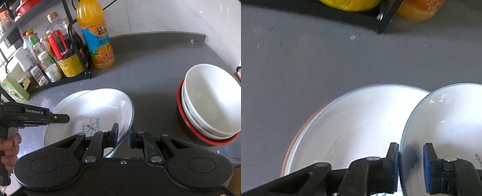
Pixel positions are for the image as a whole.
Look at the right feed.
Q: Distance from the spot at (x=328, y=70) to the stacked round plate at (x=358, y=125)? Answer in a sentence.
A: The spot at (x=328, y=70) lies at a distance from the stacked round plate at (x=358, y=125) of about 7.5 cm.
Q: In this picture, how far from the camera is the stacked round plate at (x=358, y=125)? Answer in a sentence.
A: The picture puts the stacked round plate at (x=358, y=125) at a depth of 22.8 cm.
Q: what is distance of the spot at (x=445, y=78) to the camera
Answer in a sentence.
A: The distance between the lens and the spot at (x=445, y=78) is 31.4 cm.
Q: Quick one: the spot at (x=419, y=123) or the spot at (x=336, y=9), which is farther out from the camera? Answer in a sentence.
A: When the spot at (x=336, y=9) and the spot at (x=419, y=123) are compared by camera distance, the farther is the spot at (x=336, y=9).
